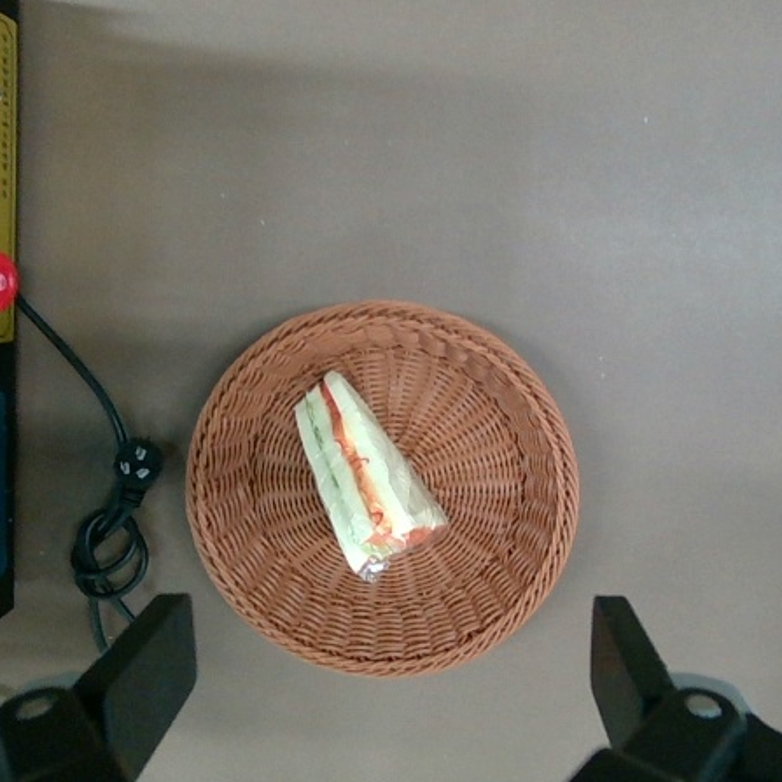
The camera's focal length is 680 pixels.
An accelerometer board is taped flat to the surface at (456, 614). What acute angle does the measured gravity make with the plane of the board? 50 deg
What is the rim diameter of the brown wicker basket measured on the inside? 11 in
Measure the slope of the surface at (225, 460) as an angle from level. 56 deg
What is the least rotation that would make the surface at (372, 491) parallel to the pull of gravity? 46 deg
